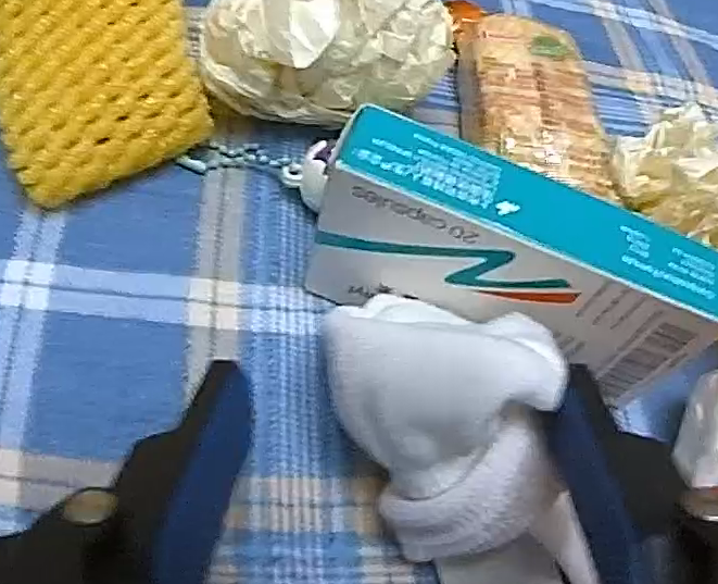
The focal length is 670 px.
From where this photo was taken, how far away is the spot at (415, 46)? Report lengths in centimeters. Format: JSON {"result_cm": 16.1}
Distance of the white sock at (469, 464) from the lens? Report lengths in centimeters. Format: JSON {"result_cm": 11.8}
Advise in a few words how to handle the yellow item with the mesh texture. Grip it gently by its edges.
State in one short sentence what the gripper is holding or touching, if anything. The gripper's right jaw appears to be touching a bundled white cloth item, but the jaws are not closed on it.
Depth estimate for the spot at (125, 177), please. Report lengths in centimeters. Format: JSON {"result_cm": 16.3}
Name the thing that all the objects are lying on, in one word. Cloth
